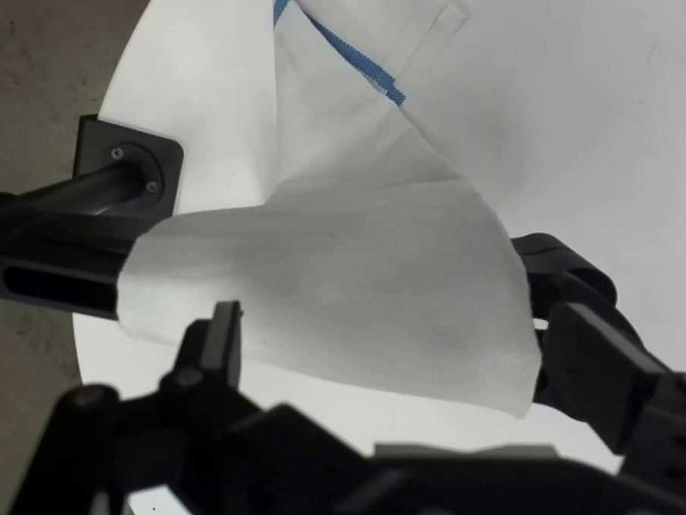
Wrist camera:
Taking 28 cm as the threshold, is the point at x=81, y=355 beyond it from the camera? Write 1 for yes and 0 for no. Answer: 1
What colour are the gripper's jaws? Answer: Black
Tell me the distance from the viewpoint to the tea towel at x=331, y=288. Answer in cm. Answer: 19.6
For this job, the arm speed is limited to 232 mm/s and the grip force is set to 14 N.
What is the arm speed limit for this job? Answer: The arm speed limit is 232 mm/s.
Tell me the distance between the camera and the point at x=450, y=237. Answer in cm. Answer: 20.7
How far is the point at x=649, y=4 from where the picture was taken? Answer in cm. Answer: 38.3
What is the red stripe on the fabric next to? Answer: The stripe is blue, not red.
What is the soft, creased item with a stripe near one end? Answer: A cloth
